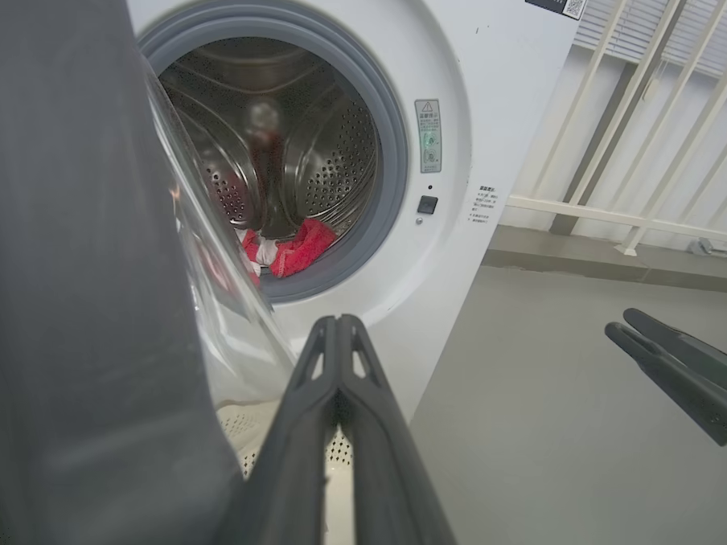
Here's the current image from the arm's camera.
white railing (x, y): column 667, row 103
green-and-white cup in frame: False.
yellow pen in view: False.
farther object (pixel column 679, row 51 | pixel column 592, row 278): Pixel column 592, row 278.
